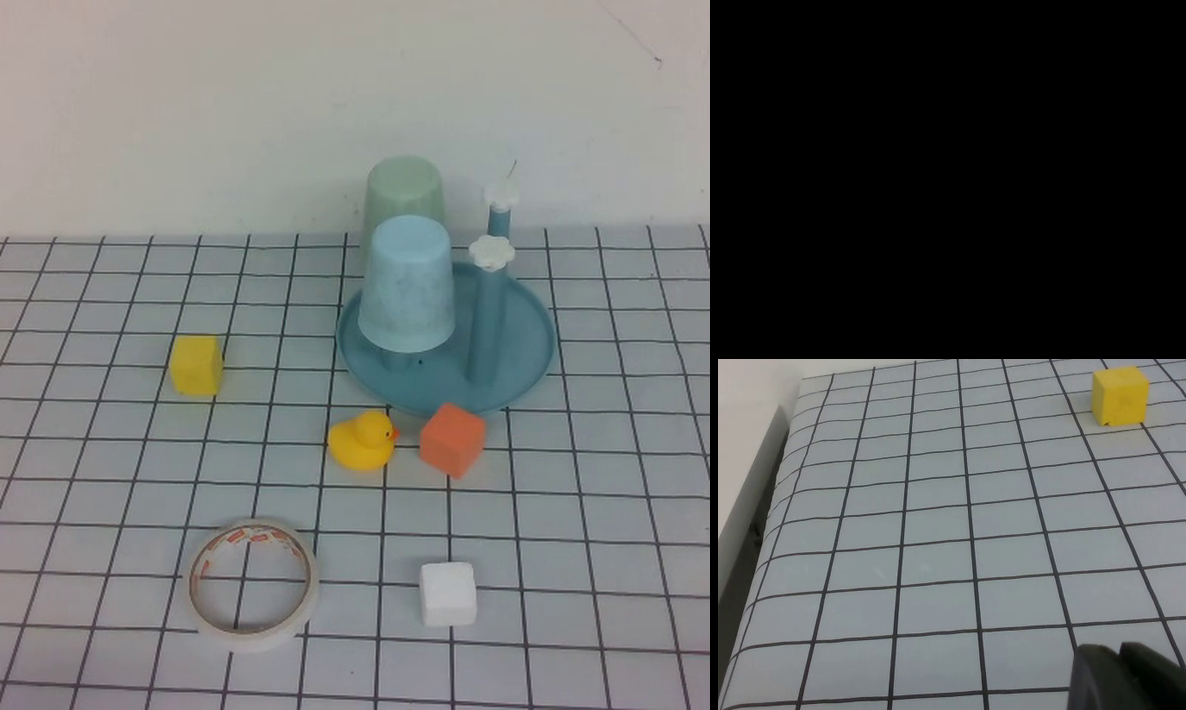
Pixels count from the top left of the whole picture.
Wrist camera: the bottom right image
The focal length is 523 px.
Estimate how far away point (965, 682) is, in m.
0.27
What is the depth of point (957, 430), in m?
0.48
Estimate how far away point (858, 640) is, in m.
0.30
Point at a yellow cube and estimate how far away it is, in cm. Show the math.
Location: (1119, 395)
Opposite edges: (1120, 367), (1120, 424)
Span in the image = 424 - 367 = 57 px
Actual span ≈ 4.8 cm
Depth = focal length × actual span / span in the image = 523 × 4.8 / 57 = 44.0 cm
